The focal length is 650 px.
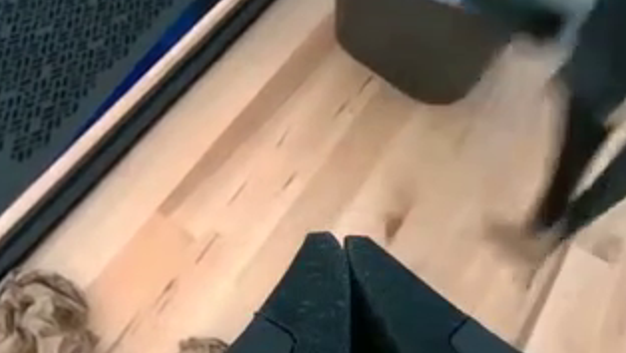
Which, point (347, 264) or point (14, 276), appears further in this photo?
point (14, 276)

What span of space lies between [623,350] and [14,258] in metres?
0.486

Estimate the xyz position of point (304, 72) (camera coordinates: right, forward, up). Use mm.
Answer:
(-9, 629, 101)

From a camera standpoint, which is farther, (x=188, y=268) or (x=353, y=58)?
(x=353, y=58)

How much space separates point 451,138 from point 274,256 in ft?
0.681

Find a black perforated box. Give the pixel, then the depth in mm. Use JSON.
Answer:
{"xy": [60, 20], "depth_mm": 868}

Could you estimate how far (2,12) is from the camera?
2.830ft

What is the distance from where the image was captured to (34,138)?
2.529ft

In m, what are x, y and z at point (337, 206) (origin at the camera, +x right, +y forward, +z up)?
(0.021, 0.559, -0.025)

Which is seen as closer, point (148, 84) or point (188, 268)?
point (188, 268)

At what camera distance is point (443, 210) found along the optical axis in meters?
0.571

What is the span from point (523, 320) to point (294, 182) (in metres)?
0.220

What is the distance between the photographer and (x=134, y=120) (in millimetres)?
567

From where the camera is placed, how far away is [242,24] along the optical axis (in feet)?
2.114

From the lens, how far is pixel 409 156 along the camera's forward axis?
1.954 ft

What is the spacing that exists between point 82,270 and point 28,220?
0.060 meters

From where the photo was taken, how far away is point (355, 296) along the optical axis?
0.084 meters

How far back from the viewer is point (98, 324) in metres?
0.482
